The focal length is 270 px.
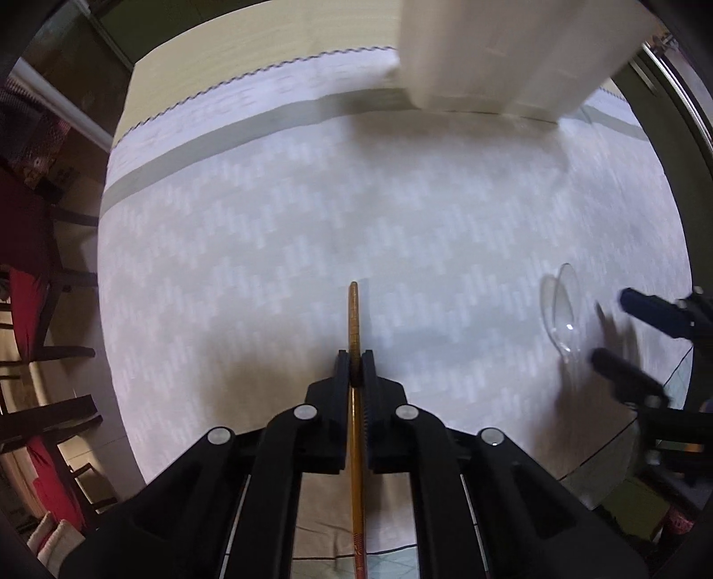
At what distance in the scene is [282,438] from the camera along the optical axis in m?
0.067

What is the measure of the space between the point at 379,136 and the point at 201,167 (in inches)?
4.31

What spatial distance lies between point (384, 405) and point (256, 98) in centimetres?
19.4

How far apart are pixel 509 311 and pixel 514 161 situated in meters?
0.096

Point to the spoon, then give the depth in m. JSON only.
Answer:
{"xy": [562, 307], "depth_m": 0.131}

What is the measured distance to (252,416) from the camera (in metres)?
0.127

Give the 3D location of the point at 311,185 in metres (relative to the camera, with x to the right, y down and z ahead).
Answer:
(-0.022, -0.057, 0.136)

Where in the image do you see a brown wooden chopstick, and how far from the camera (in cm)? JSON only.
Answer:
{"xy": [354, 312], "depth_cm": 13.0}

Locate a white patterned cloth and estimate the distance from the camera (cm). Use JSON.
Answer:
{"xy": [312, 201], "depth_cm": 13.5}

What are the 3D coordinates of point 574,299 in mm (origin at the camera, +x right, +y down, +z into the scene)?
(138, 4, 131)

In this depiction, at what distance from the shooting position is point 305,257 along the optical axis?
0.437 feet

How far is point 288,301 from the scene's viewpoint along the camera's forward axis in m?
0.131

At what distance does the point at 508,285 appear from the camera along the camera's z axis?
0.132 metres

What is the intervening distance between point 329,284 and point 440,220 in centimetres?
6.6

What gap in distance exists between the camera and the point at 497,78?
103 millimetres

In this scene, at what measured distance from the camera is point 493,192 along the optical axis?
0.446 ft

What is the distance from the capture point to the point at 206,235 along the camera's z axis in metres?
0.135
